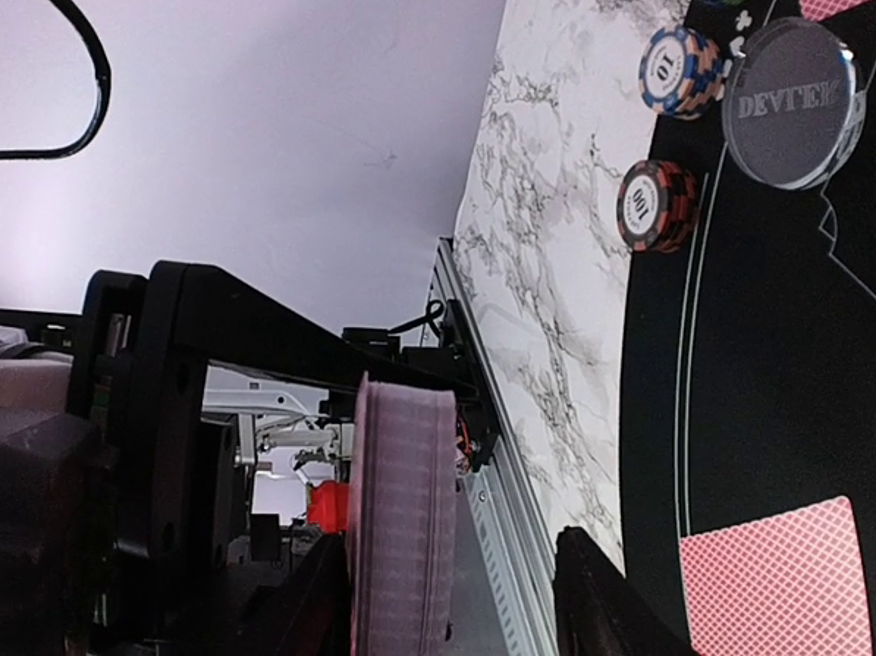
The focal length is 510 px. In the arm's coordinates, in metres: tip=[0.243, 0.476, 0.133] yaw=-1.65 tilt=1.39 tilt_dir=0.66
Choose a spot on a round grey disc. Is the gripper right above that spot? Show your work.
Round grey disc: pixel (791, 84)
Spot straight below the gripper: (814, 493)
Gap right in the image ≈ 0.038 m (measured in the arm's xy plane; from this camera angle, the point appears left of the landing spot)
Gap up in the image ≈ 0.127 m
Image right, in the arm's axes = (cos(yaw), sin(yaw)) = (cos(-1.65), sin(-1.65)) = (-0.079, -0.997)
Image up, in the arm's axes = (-sin(yaw), cos(yaw)) = (0.997, -0.079)
Move = gap right × image right + gap up × image up = 0.038 × (-0.079, -0.997) + 0.127 × (0.997, -0.079) = (0.124, -0.048) m
Target = tip + move = (0.243, 0.476) + (0.124, -0.048) = (0.367, 0.428) m
Length of the move = √(0.124² + (-0.048)²) = 0.133 m
Lined up (within 0.02 m)? 0.133 ≥ 0.02, so no
